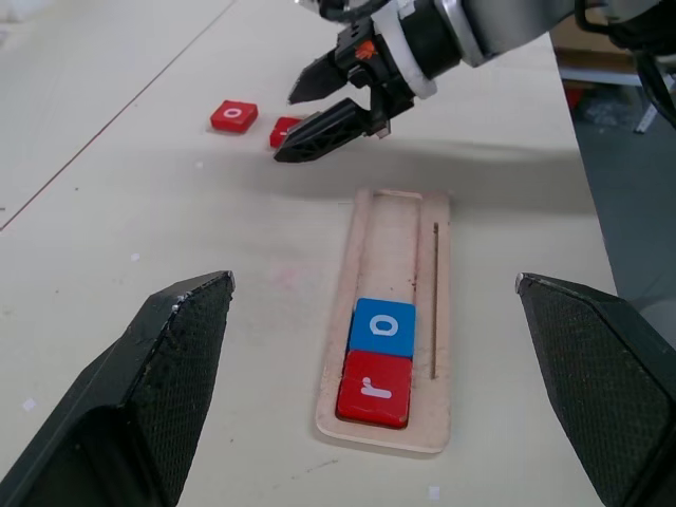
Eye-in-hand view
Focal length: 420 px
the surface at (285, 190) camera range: 284 millimetres.
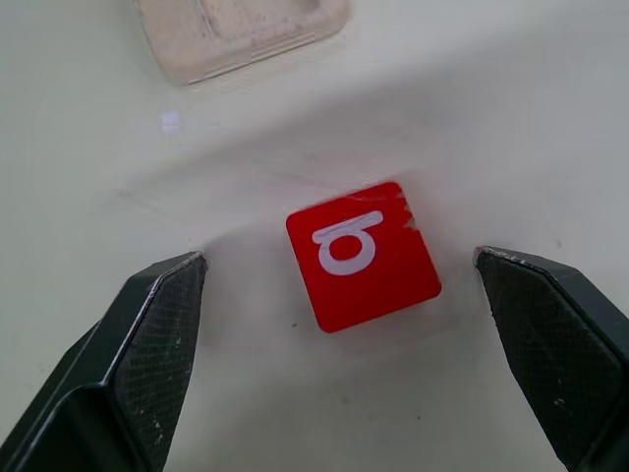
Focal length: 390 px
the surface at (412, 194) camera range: 104 millimetres.
